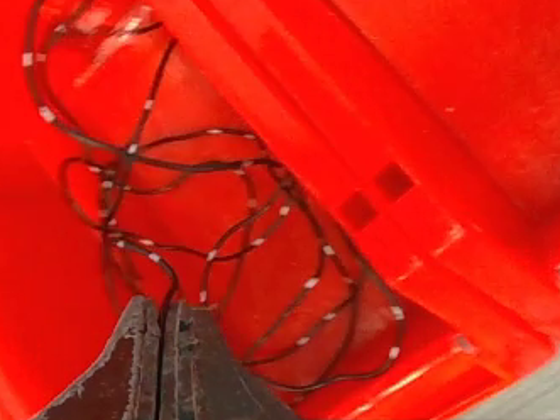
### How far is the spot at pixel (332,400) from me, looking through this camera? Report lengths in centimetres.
21.5 centimetres

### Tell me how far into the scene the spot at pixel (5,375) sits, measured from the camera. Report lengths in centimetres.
19.9 centimetres

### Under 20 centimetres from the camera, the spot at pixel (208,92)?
no

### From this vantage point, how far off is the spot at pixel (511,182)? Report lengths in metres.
0.219 metres

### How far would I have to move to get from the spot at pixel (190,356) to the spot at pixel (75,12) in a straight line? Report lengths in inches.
6.3 inches

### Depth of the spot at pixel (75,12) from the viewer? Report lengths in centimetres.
23.2 centimetres

